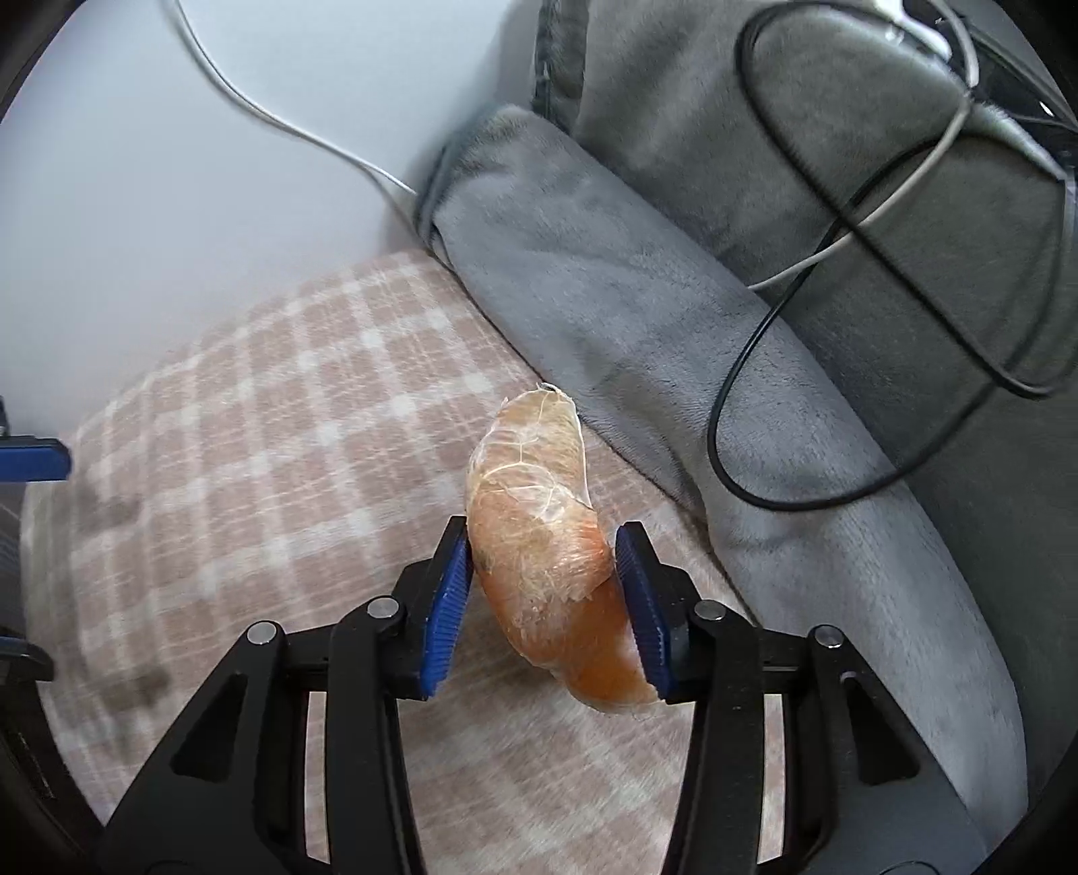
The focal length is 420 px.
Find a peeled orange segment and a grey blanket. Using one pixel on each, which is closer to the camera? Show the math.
Peeled orange segment: at (540, 551), depth ~ 10.1 cm
Grey blanket: at (600, 293), depth ~ 17.9 cm
Comparison: 10.1 < 17.9
Answer: peeled orange segment
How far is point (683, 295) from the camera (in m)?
0.160
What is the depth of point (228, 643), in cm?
11.5
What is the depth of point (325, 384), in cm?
18.9
